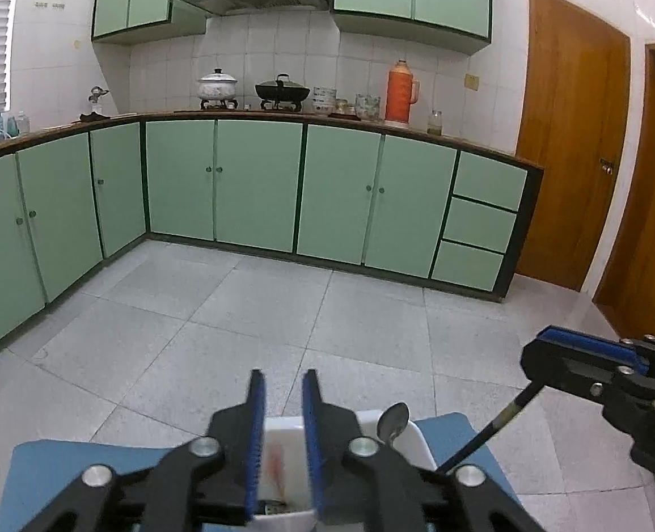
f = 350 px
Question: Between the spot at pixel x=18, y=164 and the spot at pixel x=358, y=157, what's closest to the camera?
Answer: The spot at pixel x=18, y=164.

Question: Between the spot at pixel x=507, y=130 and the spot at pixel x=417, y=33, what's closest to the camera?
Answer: The spot at pixel x=417, y=33.

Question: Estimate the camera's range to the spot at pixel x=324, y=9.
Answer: I'd say 170 cm.

